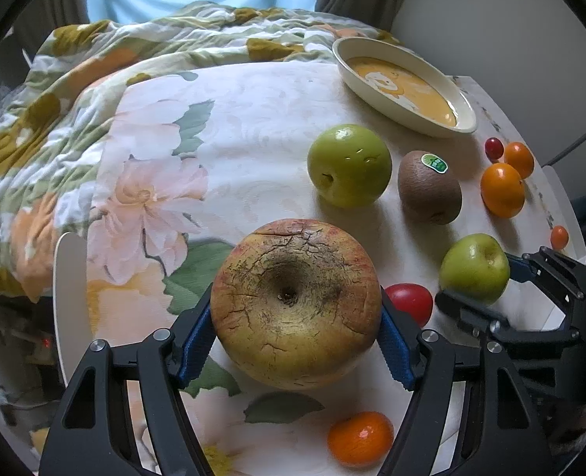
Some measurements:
Query: Of the spot at (307,328) and the floral tablecloth @ (236,115), which one is farther from the camera?
A. the spot at (307,328)
B. the floral tablecloth @ (236,115)
Result: B
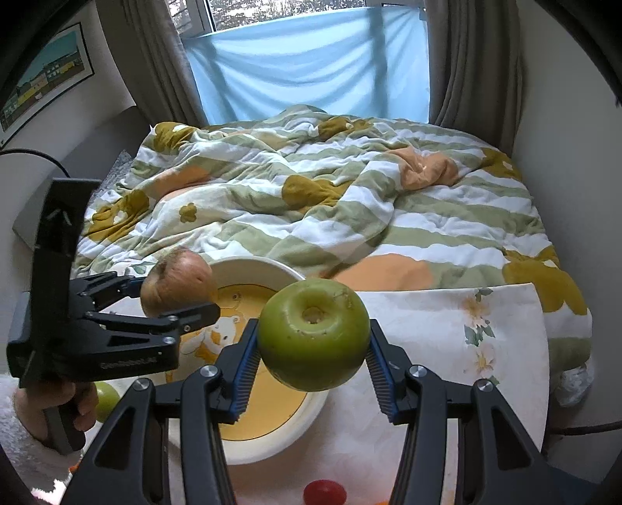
Query: Of the spot at (287,345) and the flowered cloth @ (447,322), which one is farther from the camera?
A. the flowered cloth @ (447,322)
B. the spot at (287,345)
Result: A
